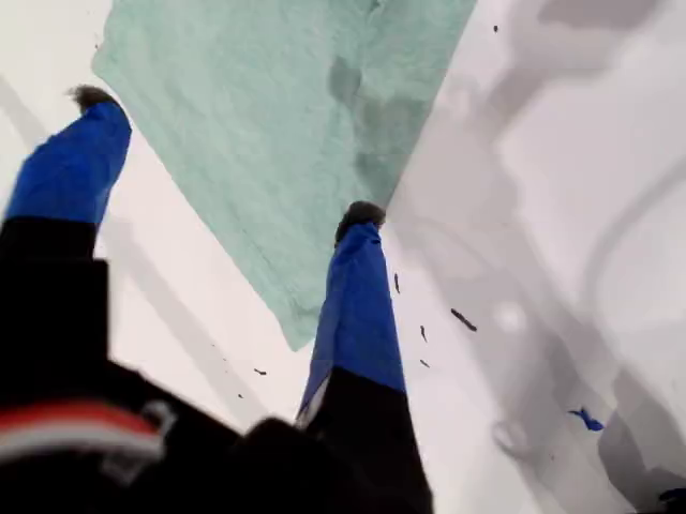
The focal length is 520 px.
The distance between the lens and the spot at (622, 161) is 22 centimeters.
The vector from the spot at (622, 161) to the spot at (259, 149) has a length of 19 centimeters.
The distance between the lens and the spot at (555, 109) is 23 centimeters.
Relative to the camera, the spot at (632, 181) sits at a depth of 22 centimeters.
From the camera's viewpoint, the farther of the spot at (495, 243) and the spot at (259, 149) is the spot at (259, 149).
